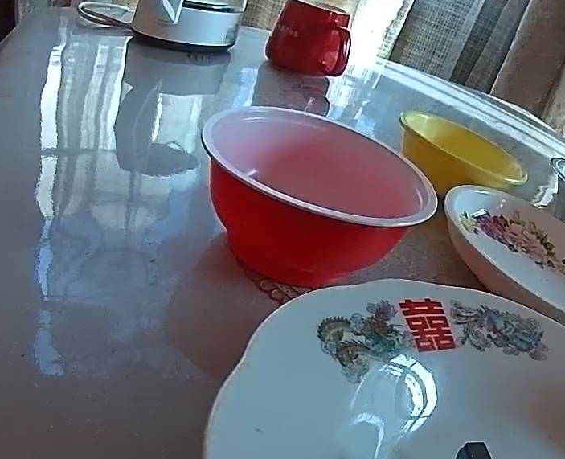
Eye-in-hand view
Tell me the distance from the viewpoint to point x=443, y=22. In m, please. Approx. 1.105 metres.
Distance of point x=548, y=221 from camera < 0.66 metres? Yep.
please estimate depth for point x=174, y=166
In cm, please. Approx. 30.2 centimetres.
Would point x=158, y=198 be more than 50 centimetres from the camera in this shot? Nope.
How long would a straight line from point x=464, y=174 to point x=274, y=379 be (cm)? Approx. 29.2 centimetres.
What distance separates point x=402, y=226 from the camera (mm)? Approx. 201 millimetres.
